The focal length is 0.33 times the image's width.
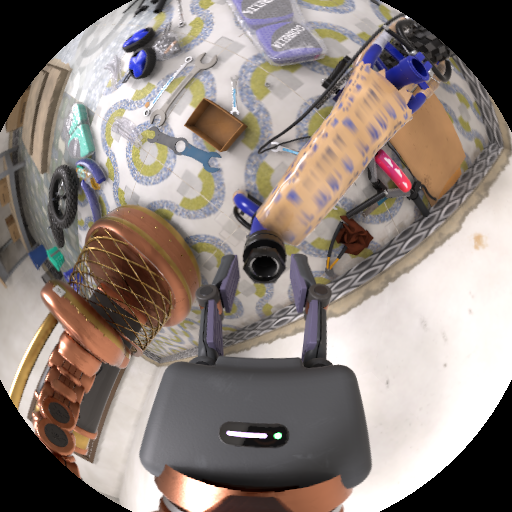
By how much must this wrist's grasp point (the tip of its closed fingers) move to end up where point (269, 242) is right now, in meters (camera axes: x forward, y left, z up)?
(0.015, -0.005, 0.027)

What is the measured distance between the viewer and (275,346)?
2.066ft

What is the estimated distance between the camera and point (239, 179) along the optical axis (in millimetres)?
443

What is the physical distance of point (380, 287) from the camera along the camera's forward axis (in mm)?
428

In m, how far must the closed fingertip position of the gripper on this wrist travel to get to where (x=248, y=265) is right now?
0.016

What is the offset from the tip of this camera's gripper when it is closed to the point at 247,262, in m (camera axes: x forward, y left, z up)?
(0.005, 0.014, 0.010)

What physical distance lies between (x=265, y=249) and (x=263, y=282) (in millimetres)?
30

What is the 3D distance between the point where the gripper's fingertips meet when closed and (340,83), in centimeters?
32.5

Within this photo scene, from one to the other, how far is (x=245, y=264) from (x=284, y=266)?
3.3 cm

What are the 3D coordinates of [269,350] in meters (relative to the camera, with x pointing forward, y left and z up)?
(0.638, -0.056, -0.394)

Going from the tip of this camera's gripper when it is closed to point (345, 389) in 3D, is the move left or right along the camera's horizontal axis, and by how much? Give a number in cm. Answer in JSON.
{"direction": "right", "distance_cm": 2.1}

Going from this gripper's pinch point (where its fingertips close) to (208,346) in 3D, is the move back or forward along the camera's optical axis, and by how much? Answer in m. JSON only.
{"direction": "back", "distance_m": 0.062}

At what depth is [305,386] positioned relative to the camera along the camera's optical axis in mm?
40

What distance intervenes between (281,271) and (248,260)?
0.096 ft

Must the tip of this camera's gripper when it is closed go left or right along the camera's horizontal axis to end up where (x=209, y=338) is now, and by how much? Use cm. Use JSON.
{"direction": "left", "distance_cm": 2.9}

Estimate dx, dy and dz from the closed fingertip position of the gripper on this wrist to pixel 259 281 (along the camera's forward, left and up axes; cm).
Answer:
(1.4, 0.4, -0.7)

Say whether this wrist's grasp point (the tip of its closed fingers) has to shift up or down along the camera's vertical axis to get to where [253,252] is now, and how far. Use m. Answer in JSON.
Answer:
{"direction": "up", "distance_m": 0.018}

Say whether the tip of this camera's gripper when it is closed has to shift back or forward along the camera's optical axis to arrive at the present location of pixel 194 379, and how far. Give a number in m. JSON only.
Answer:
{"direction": "back", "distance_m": 0.092}

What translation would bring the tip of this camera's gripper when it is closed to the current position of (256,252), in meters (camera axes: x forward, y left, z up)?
(0.001, 0.006, 0.018)

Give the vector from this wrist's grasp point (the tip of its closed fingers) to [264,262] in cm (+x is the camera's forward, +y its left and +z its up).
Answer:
(3.9, -0.2, 0.9)
